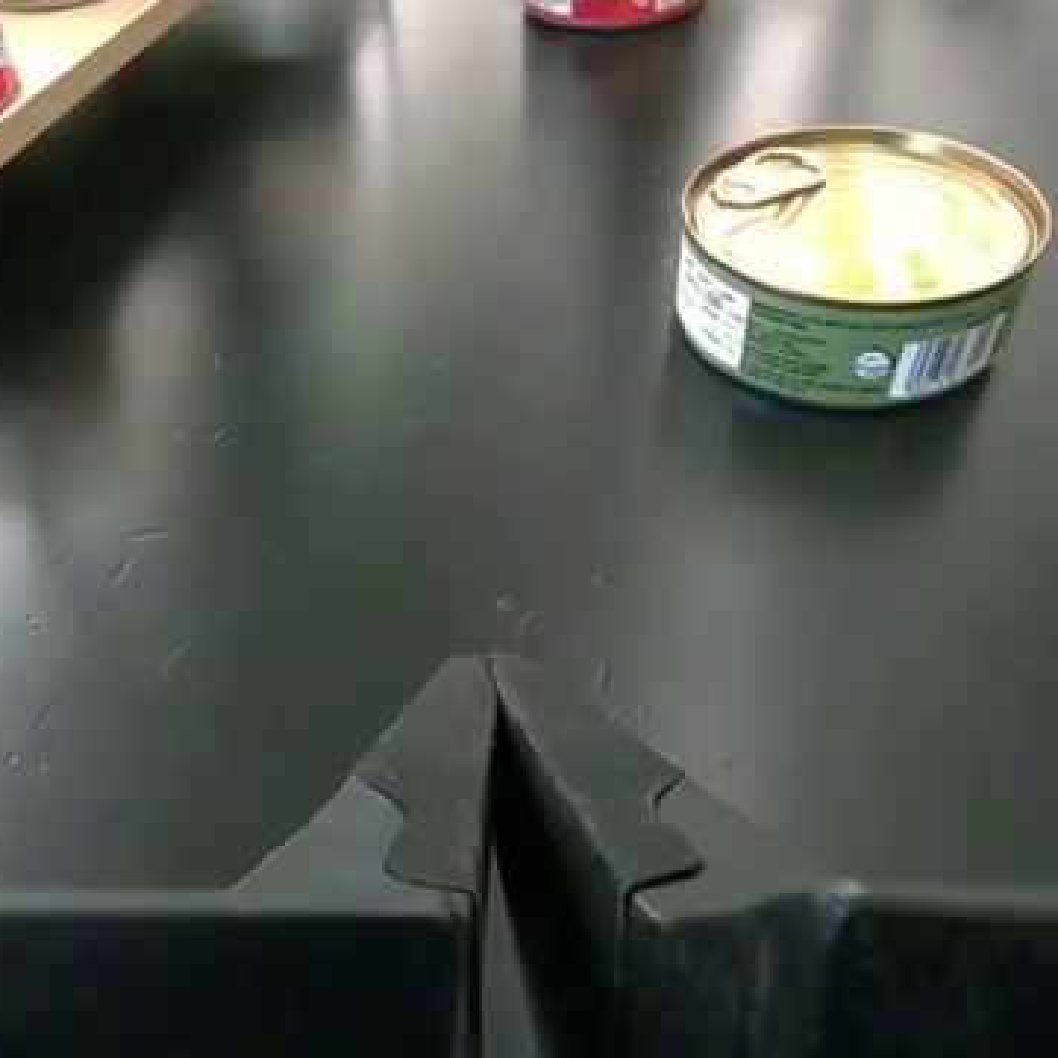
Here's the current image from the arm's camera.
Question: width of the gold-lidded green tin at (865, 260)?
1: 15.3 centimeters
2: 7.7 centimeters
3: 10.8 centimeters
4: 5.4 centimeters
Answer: 2

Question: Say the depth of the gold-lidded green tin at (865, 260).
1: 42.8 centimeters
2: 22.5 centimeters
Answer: 2

